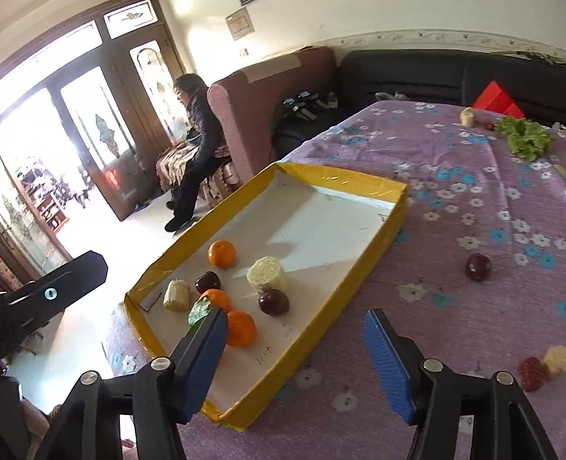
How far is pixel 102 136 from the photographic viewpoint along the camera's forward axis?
2.308 meters

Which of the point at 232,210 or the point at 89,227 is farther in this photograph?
the point at 89,227

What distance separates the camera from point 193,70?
9.047 ft

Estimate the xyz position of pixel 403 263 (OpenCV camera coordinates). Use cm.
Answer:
(12.8, 3.5, 25.7)

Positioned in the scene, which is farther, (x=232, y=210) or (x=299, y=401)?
(x=232, y=210)

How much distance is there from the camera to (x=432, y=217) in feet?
0.949

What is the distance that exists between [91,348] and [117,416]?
6.367 ft

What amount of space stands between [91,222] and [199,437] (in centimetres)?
408.1

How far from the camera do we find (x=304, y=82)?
1.497 m

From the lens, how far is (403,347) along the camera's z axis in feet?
0.268

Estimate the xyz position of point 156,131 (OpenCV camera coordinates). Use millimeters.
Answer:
(-1528, -1189, 2753)

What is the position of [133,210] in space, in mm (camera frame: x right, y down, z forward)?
(-1795, -255, 2795)

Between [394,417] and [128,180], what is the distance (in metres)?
3.268

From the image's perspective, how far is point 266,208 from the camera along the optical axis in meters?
0.404

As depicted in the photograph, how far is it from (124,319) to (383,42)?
1927 mm

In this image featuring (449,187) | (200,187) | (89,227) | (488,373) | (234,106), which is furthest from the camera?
(89,227)

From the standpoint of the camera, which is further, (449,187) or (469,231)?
(449,187)

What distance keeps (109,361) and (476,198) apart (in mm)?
539

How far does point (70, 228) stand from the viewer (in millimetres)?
3444

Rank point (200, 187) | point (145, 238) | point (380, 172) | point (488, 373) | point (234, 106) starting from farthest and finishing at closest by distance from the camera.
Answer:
point (145, 238) > point (200, 187) > point (234, 106) > point (380, 172) > point (488, 373)

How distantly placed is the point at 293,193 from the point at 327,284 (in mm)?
188

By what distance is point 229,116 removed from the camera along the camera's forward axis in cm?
130.3

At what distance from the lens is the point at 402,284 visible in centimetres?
23.8
